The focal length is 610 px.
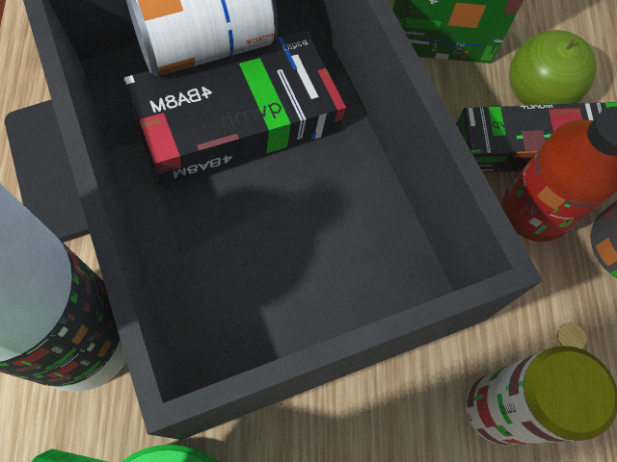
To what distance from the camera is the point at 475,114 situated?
0.53 metres

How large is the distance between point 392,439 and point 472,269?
0.472 feet

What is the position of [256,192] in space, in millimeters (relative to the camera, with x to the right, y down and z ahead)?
(-46, -34, 535)

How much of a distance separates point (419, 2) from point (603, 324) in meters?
0.31

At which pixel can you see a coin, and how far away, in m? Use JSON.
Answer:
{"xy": [572, 335], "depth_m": 0.500}

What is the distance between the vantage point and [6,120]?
54.7 centimetres

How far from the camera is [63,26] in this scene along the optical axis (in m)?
0.53

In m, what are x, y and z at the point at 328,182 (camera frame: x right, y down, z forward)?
(0.017, -0.043, 0.540)

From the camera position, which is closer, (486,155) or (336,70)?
(486,155)

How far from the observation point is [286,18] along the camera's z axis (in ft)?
1.97

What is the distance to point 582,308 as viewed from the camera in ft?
1.67

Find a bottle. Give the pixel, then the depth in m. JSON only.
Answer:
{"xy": [573, 174], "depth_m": 0.434}

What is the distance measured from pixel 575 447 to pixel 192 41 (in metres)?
0.43

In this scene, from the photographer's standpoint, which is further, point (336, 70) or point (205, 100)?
point (336, 70)

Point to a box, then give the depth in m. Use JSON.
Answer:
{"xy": [235, 107], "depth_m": 0.509}

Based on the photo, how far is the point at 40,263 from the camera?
301mm

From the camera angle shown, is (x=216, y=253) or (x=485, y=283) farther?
(x=216, y=253)

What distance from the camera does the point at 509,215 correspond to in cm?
52.6

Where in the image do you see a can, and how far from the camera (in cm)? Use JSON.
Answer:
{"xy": [545, 398], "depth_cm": 35.2}

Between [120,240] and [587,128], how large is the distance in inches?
13.07

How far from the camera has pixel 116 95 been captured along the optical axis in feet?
1.85
